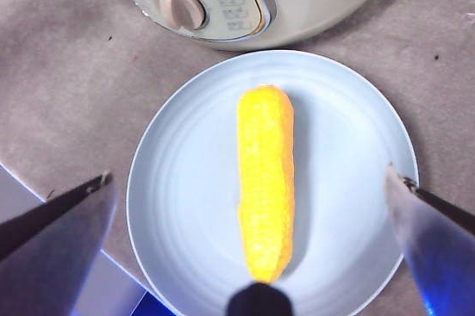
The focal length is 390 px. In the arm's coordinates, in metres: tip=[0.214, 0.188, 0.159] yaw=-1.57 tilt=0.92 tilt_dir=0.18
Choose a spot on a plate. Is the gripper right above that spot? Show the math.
Plate: pixel (351, 133)
Going straight down, the gripper lands at: (299, 257)
Gap right in the image ≈ 0.043 m
Gap up in the image ≈ 0.083 m
Image right, in the arm's axes = (cos(yaw), sin(yaw)) = (cos(-1.57), sin(-1.57)) = (0.001, -1.000)
Image up, in the arm's axes = (-sin(yaw), cos(yaw)) = (1.000, 0.001)
Move = gap right × image right + gap up × image up = 0.043 × (0.001, -1.000) + 0.083 × (1.000, 0.001) = (0.083, -0.043) m
Target = tip + move = (0.214, 0.188) + (0.083, -0.043) = (0.297, 0.145) m
Distance to move = √(0.083² + (-0.043)²) = 0.093 m
Lined up (within 0.02 m)? 0.093 ≥ 0.02, so no
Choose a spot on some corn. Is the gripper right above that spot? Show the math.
Corn: pixel (265, 109)
Going straight down, the gripper lands at: (299, 257)
Gap right in the image ≈ -0.013 m
Gap up in the image ≈ 0.087 m
Image right, in the arm's axes = (cos(yaw), sin(yaw)) = (cos(-1.57), sin(-1.57)) = (0.001, -1.000)
Image up, in the arm's axes = (-sin(yaw), cos(yaw)) = (1.000, 0.001)
Move = gap right × image right + gap up × image up = -0.013 × (0.001, -1.000) + 0.087 × (1.000, 0.001) = (0.087, 0.013) m
Target = tip + move = (0.214, 0.188) + (0.087, 0.013) = (0.301, 0.201) m
Distance to move = √(0.087² + 0.013²) = 0.088 m
Lined up (within 0.02 m)? 0.088 ≥ 0.02, so no
